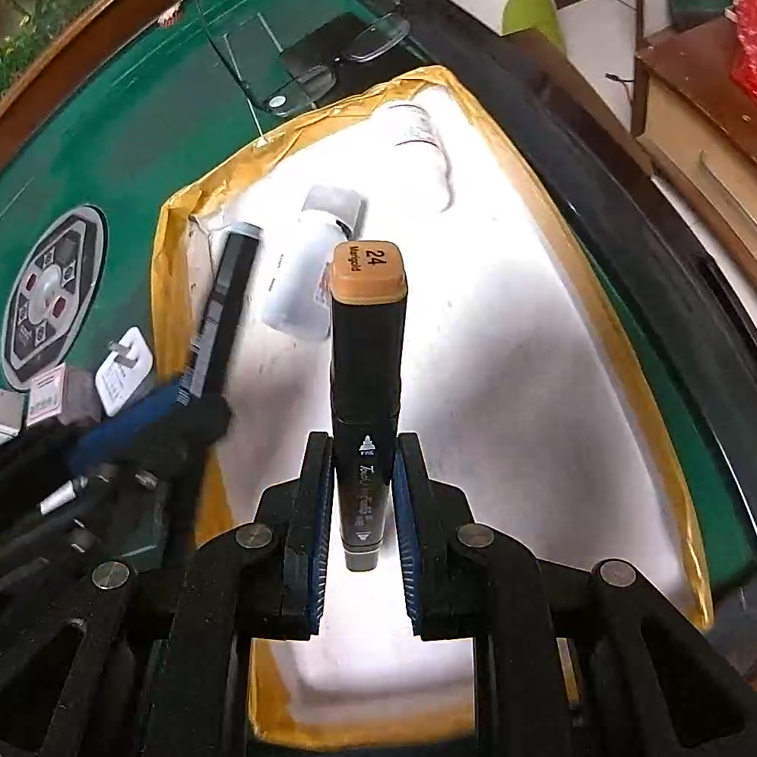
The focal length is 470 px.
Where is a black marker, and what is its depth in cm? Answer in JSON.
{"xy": [366, 269], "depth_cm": 8.0}
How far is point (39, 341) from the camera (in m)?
0.357
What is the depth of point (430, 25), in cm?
28.1
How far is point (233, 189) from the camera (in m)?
0.263
